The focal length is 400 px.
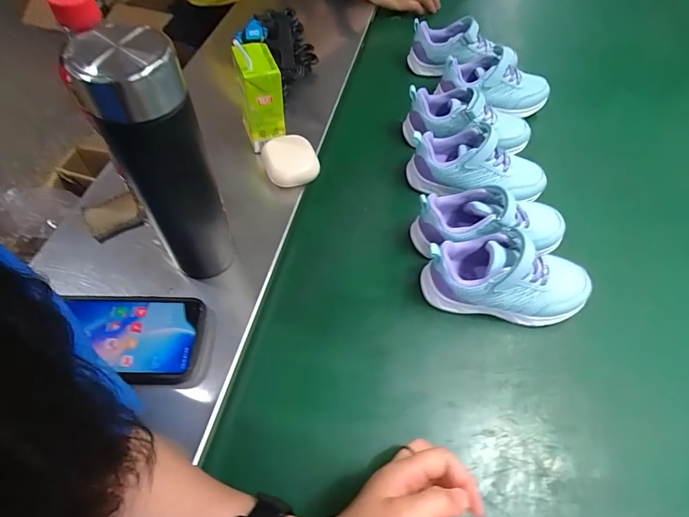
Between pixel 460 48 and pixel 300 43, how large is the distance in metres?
0.241

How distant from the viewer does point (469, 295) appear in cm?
40.0

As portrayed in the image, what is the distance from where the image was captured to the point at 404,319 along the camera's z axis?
42.3 centimetres

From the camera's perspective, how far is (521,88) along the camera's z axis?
1.922ft

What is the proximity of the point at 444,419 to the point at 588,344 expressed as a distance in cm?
18.8

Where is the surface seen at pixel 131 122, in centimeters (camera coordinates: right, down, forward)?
(-13.5, -8.6, 25.3)

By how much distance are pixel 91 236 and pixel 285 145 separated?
0.786 ft

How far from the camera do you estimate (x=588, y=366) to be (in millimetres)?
415

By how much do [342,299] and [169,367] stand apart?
0.181 metres

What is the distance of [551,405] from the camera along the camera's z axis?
1.266ft

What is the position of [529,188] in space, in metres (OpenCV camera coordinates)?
(0.227, -0.087, 0.491)

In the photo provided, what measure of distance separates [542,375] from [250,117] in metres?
0.431

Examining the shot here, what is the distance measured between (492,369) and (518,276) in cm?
9.8

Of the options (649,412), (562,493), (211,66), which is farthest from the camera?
(211,66)

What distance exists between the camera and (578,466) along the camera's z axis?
35.6 centimetres

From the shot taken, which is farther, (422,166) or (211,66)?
(211,66)

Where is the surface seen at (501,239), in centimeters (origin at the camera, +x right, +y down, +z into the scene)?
(15.9, -1.9, 40.4)

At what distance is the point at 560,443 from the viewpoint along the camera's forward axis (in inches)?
14.34

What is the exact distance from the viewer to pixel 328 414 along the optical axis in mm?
369

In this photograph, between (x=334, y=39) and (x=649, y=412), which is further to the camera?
(x=334, y=39)

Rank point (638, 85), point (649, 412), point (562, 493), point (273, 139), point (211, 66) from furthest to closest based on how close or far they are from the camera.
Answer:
point (211, 66) > point (638, 85) > point (273, 139) > point (649, 412) > point (562, 493)

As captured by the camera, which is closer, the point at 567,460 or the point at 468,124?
the point at 567,460

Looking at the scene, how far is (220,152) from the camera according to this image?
57.3 centimetres
